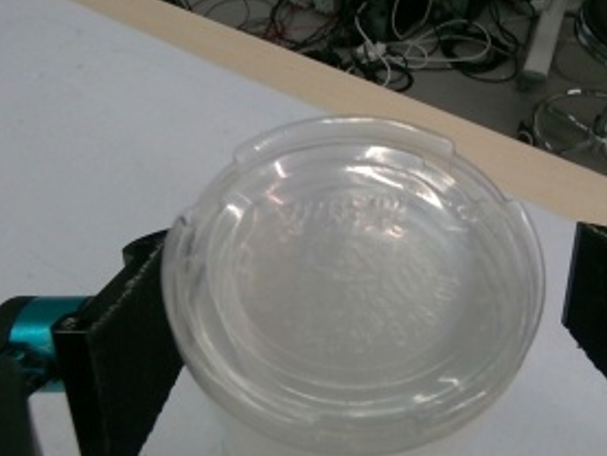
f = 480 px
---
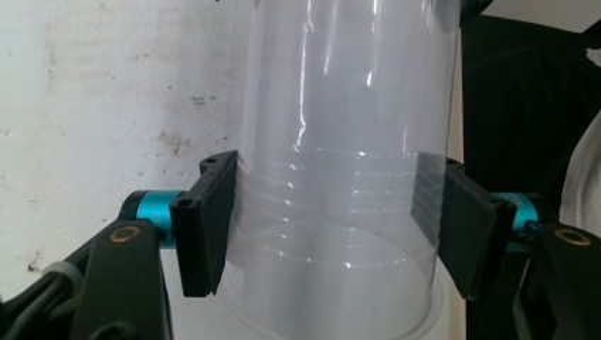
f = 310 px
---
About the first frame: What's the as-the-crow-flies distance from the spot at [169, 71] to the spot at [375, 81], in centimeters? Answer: approx. 115.9 cm
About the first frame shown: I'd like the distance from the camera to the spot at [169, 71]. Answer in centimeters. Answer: approx. 40.1 cm
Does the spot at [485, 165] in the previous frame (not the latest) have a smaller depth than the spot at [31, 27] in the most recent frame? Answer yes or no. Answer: no
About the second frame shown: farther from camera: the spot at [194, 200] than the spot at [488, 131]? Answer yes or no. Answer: no
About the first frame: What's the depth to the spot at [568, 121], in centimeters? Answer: approx. 116.0 cm
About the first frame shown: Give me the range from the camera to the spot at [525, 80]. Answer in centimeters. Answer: approx. 139.7 cm
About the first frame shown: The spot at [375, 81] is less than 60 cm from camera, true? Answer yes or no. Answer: no
